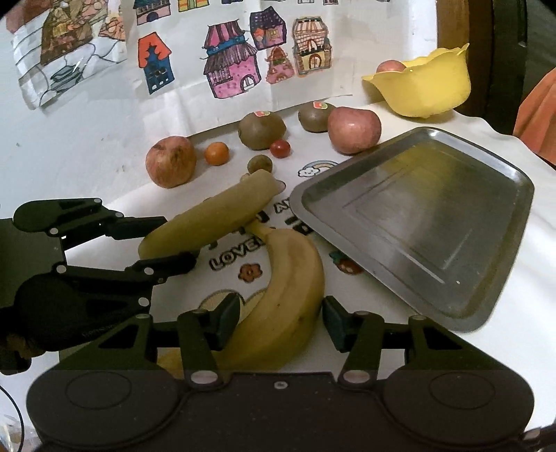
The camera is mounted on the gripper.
foreground pick, the spot at pixel (x=344, y=61) vs the spot at pixel (x=442, y=70)	The spot at pixel (x=442, y=70).
distance from the spot at pixel (x=104, y=167) to the spot at pixel (x=394, y=240)	35.3 cm.
the spot at pixel (x=111, y=239) distance from the spot at pixel (x=302, y=163)	24.4 cm.
farther item, the spot at pixel (x=111, y=239) vs the spot at pixel (x=302, y=163)	The spot at pixel (x=302, y=163).
closer one (the spot at pixel (x=104, y=167), the spot at pixel (x=394, y=240))	The spot at pixel (x=394, y=240).
